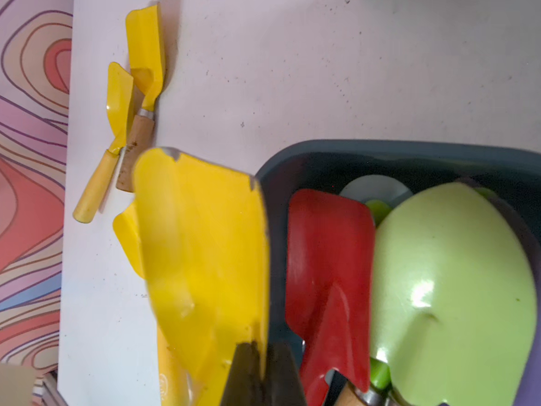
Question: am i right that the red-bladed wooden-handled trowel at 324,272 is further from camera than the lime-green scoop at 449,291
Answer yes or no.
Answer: Yes

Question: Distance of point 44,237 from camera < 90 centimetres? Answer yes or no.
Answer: Yes

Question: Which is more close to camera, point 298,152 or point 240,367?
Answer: Pretty sure it's point 240,367.

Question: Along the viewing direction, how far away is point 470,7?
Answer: About 16.2 centimetres.

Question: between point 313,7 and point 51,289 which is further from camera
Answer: I think point 51,289.

